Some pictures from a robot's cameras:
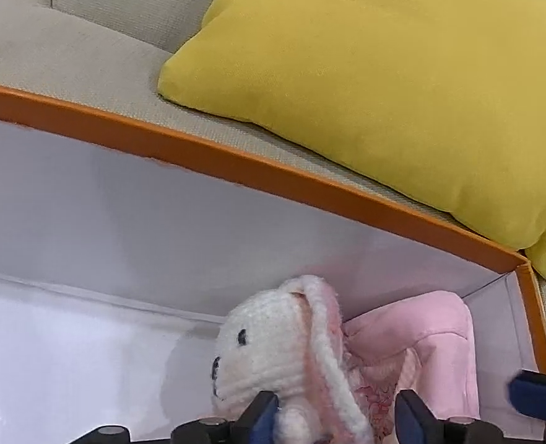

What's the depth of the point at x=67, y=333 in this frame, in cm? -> 20 centimetres
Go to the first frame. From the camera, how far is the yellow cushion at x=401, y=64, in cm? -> 32 centimetres
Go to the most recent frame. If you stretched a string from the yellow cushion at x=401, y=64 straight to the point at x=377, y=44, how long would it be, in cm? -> 2 centimetres
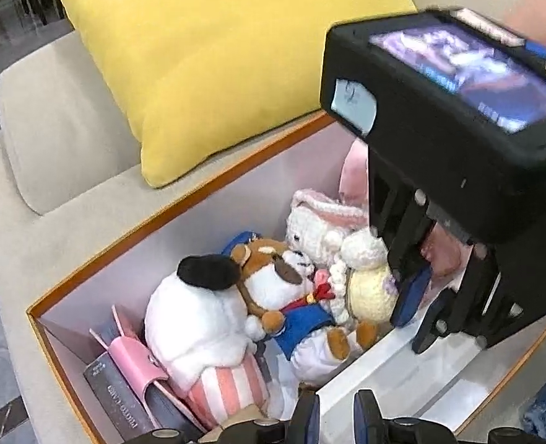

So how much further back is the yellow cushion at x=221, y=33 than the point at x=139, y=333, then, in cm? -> 16 centimetres
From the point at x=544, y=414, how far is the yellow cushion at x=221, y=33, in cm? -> 49 centimetres
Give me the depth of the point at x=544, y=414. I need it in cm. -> 30 centimetres
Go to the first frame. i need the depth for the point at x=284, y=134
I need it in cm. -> 36 centimetres
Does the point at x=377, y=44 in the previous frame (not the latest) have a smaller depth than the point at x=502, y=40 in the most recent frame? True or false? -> False
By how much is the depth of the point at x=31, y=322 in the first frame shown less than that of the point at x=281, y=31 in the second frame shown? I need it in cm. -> 30 centimetres
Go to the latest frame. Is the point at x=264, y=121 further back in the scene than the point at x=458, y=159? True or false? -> True
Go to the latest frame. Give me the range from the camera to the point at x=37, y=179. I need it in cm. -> 52 centimetres
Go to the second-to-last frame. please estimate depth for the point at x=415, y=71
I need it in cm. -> 32 centimetres
